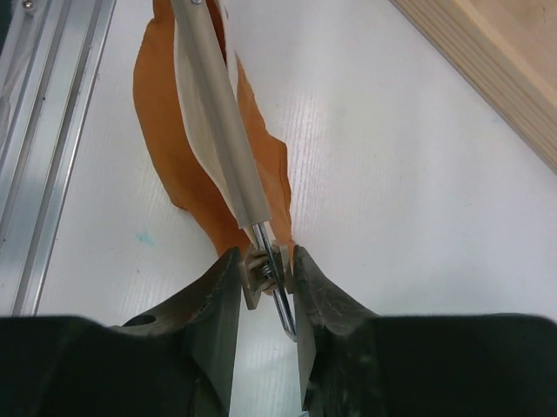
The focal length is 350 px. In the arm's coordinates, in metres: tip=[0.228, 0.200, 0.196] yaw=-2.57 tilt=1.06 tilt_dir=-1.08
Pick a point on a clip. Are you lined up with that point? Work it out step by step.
Clip: pixel (259, 270)
Going straight down, the gripper lands at: (268, 255)
Offset right in the picture ≈ -0.004 m
Offset up in the picture ≈ -0.006 m
Picture right, in the arm's axes = (cos(yaw), sin(yaw)) = (cos(-2.57), sin(-2.57)) = (-0.841, -0.541)
Picture up, in the arm's axes = (-sin(yaw), cos(yaw)) = (0.541, -0.841)
Move = offset right × picture right + offset up × picture up = -0.004 × (-0.841, -0.541) + (-0.006) × (0.541, -0.841) = (0.000, 0.007) m
Goal = tip + move = (0.228, 0.200) + (0.000, 0.007) = (0.228, 0.207) m
Distance to move = √(0.000² + 0.007²) = 0.007 m
Lined up (within 0.02 m)? 0.007 < 0.02, so yes
